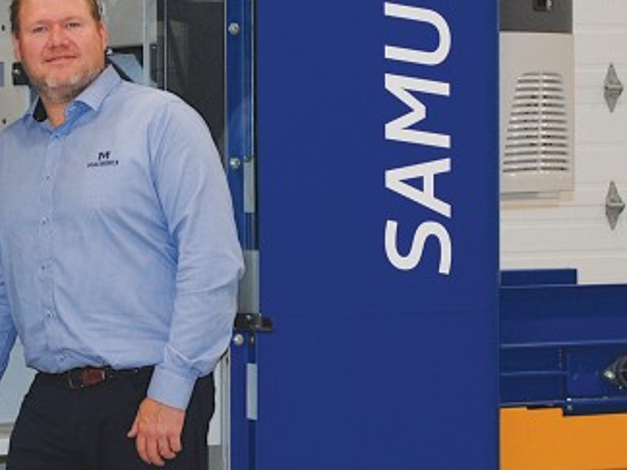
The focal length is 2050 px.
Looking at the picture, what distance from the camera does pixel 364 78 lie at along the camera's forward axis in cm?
425

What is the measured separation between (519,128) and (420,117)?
0.68 metres

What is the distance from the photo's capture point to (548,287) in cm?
508

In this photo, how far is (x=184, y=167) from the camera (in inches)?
153

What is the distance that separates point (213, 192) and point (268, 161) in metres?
0.32

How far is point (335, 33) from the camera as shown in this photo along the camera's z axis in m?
4.22

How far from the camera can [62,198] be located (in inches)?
155

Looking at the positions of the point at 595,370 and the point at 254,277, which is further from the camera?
the point at 595,370

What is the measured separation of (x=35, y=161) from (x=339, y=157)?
64 cm

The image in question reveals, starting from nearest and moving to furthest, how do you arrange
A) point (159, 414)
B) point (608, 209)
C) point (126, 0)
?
1. point (159, 414)
2. point (126, 0)
3. point (608, 209)

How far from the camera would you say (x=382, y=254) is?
4.27 m

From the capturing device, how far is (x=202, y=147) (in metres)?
3.92

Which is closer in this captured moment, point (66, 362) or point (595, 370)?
point (66, 362)

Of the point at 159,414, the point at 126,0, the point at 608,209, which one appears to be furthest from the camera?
the point at 608,209

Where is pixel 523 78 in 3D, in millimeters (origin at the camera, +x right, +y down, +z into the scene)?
(495, -371, 4880)

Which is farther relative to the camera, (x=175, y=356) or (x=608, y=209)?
(x=608, y=209)

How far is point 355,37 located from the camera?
167 inches

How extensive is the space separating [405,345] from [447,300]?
131 millimetres

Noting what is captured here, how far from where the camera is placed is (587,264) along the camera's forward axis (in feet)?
26.4

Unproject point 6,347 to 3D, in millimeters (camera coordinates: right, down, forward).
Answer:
(-628, 230, 4160)

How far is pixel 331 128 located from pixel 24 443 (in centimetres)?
91

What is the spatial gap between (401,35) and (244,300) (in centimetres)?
64

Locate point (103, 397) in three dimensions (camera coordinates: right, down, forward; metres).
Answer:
(-0.40, 0.31, 3.88)
